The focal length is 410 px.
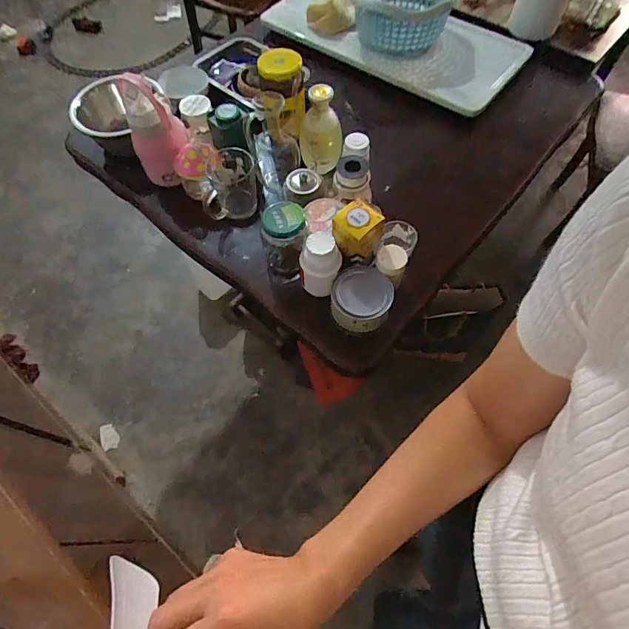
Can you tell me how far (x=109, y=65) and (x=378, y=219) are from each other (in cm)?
191.3

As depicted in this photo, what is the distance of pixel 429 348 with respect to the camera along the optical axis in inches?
54.55

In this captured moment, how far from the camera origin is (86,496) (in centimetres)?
100.6

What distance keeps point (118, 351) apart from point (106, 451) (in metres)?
0.37

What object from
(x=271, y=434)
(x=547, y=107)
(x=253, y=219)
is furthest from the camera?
(x=271, y=434)

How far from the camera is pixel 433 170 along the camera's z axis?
3.051 ft

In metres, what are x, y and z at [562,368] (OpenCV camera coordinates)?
(0.164, 0.036, 0.273)

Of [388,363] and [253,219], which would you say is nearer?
[253,219]

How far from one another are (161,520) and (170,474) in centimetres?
13.1

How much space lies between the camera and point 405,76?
3.007 feet

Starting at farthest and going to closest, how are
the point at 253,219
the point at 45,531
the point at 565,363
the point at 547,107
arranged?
1. the point at 547,107
2. the point at 253,219
3. the point at 45,531
4. the point at 565,363

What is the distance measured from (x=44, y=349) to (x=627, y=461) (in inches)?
64.86

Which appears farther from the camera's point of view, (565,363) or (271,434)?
(271,434)

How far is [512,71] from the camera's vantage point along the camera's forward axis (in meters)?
0.88

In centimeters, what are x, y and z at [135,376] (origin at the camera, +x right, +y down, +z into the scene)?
(-65.2, 22.5, 150.1)

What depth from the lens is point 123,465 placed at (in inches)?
51.52

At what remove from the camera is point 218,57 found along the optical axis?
921 millimetres

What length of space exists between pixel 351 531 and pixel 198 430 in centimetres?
112.1

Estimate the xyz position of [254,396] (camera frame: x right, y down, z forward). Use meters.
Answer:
(-0.209, 0.283, 1.431)

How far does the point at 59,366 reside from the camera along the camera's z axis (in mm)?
1435

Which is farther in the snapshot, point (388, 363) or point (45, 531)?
point (388, 363)

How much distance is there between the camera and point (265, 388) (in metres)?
1.44

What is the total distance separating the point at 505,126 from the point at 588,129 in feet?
2.07
